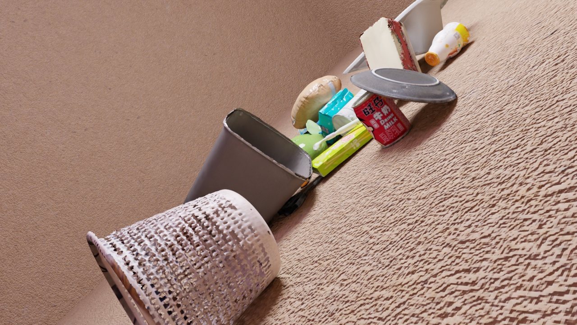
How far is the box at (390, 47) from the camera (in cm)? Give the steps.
Opposite edges: (361, 33), (420, 71)
True span: about 15.3 cm
Span in pixels = sqrt((420 - 361)^2 + (71 - 33)^2) = 70 px
Focal length: about 410 px
Depth = focal length * true span / span in pixels = 410 * 15.3 / 70 = 89.6 cm
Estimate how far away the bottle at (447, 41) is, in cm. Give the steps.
Opposite edges: (464, 26), (427, 63)
True span: about 11.6 cm
Span in pixels = sqrt((464 - 427)^2 + (63 - 26)^2) = 52 px
Depth = focal length * true span / span in pixels = 410 * 11.6 / 52 = 91.5 cm
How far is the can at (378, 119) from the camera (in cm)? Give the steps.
Opposite edges: (363, 94), (400, 139)
True span: about 10.3 cm
Span in pixels = sqrt((400 - 363)^2 + (139 - 94)^2) = 58 px
Depth = focal length * true span / span in pixels = 410 * 10.3 / 58 = 72.8 cm
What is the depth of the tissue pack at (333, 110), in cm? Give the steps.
Opposite edges: (348, 89), (327, 143)
True span: about 14.3 cm
Span in pixels = sqrt((348 - 327)^2 + (143 - 89)^2) = 58 px
Depth = focal length * true span / span in pixels = 410 * 14.3 / 58 = 101.1 cm
